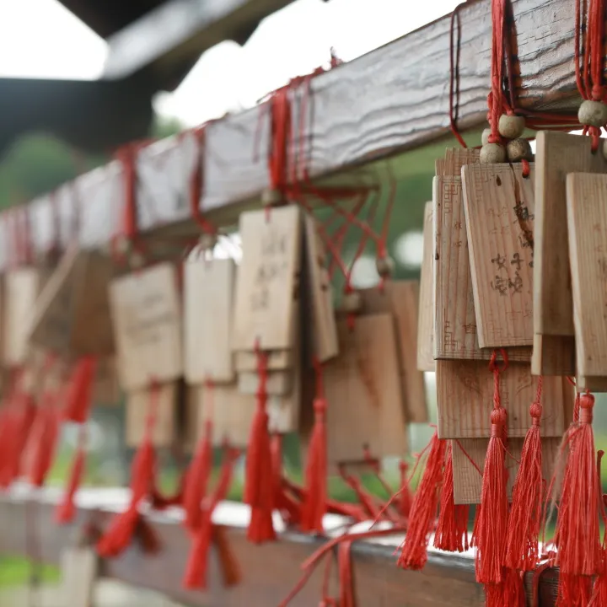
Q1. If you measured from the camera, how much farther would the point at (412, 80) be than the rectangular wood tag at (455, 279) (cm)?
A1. 13.9

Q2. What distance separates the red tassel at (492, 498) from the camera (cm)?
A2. 75.0

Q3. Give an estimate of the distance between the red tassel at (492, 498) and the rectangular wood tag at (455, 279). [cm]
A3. 13.3

